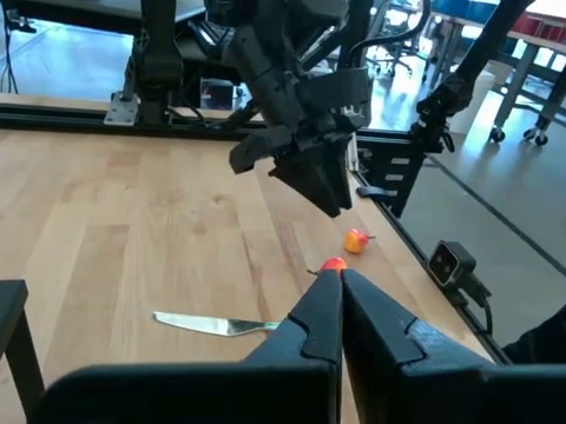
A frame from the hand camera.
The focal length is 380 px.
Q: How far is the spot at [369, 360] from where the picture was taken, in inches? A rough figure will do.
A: Estimated at 3in.
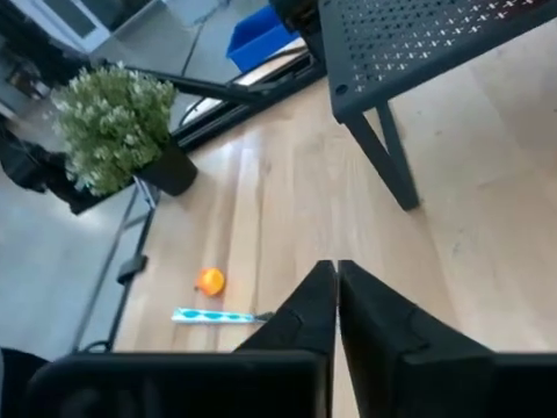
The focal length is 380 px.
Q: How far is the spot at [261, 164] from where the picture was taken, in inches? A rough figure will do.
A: Estimated at 21in.
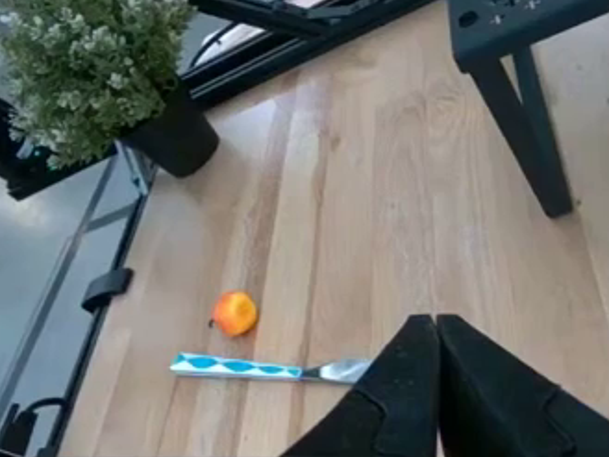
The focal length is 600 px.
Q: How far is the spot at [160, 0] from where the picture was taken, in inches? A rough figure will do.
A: Estimated at 21in.
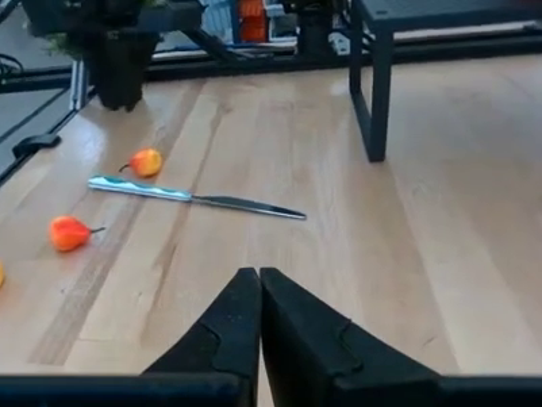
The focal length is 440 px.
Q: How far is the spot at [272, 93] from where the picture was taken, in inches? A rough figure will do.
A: Estimated at 25in.
